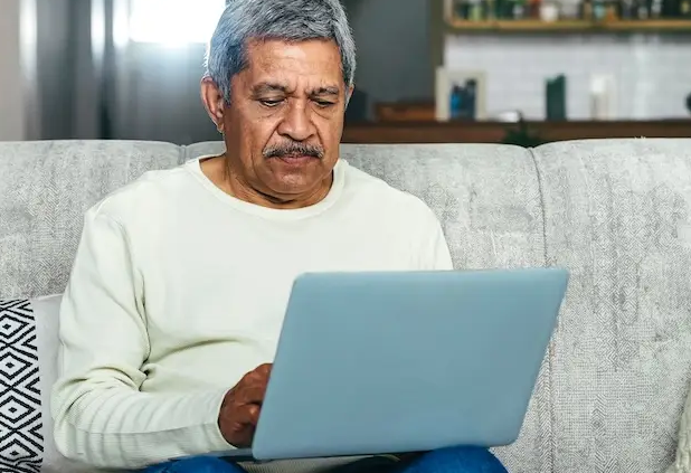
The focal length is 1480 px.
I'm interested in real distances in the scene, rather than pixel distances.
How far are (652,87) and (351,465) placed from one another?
20.3ft

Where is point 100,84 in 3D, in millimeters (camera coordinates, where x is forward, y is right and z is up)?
(10131, -1681, 1044)

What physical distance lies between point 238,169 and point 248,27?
180 millimetres

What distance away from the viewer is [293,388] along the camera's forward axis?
1.42 metres

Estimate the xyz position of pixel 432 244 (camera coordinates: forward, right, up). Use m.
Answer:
(1.96, 0.11, -0.01)

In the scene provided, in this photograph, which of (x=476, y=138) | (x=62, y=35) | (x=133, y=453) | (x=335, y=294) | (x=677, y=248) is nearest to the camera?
(x=335, y=294)

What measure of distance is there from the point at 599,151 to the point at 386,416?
918 mm

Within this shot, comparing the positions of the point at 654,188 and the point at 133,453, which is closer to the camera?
the point at 133,453

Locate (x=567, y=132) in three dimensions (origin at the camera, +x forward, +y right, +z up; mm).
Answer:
(5738, 836, 392)

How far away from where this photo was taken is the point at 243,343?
1.81 m

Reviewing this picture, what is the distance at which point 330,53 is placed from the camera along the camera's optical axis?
6.12ft

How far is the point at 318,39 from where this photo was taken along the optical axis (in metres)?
1.85

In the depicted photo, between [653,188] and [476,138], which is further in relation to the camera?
[476,138]

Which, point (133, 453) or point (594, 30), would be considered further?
point (594, 30)

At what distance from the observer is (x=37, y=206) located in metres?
2.16

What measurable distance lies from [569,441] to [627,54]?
5.77m

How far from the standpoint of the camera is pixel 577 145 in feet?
7.63

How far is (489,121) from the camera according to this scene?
5.63 m

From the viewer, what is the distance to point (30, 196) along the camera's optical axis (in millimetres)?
2165

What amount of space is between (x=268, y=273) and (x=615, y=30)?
5.98m

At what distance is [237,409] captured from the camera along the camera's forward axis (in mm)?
1550

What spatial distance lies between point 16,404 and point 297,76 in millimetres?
578

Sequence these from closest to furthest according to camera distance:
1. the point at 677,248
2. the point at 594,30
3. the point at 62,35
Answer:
the point at 677,248 < the point at 594,30 < the point at 62,35
